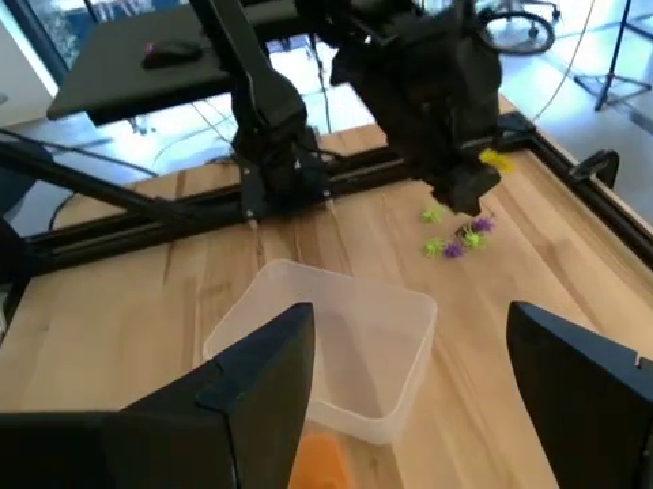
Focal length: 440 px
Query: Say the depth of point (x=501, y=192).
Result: 578 millimeters.
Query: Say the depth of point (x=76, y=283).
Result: 615 millimeters.
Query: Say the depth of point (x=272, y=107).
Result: 530 millimeters.
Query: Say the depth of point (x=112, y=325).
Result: 545 millimeters.
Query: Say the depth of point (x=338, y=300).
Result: 463 millimeters.
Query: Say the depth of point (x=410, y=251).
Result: 533 millimeters.
